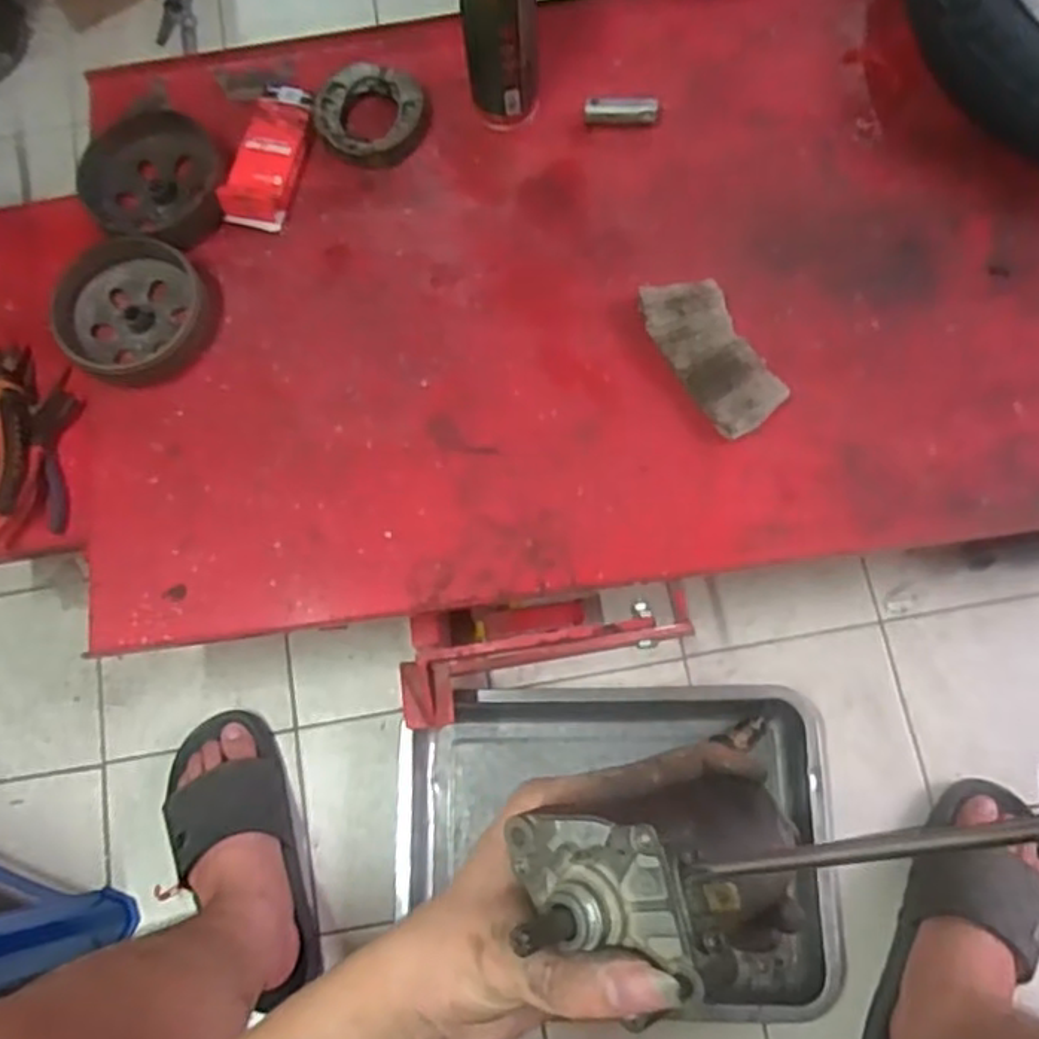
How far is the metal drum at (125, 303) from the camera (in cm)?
82.3
